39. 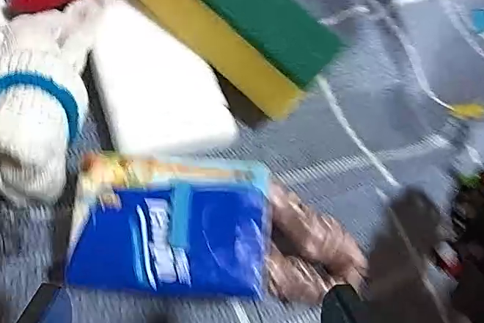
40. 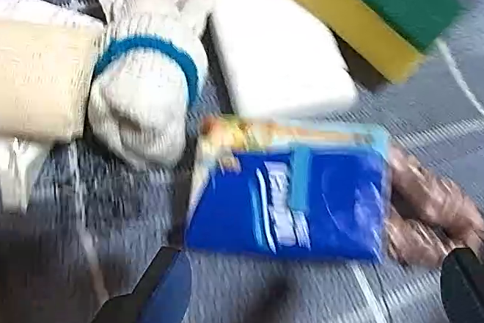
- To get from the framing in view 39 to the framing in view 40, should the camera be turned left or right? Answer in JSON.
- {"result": "left"}
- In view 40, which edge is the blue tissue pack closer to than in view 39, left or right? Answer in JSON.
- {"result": "right"}
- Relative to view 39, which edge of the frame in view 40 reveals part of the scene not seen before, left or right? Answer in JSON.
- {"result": "left"}
